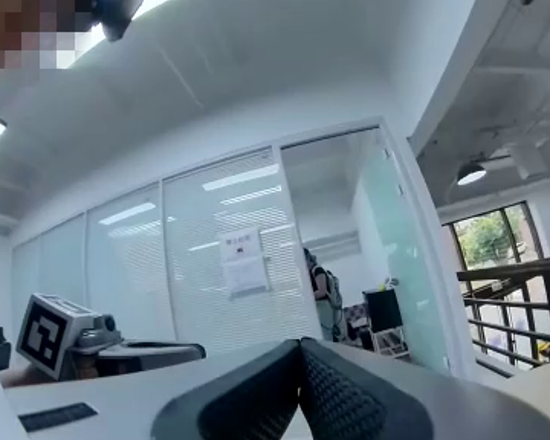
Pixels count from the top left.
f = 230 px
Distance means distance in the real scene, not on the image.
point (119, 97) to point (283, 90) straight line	193 cm.
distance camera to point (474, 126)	361 cm.
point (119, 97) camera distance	232 cm.
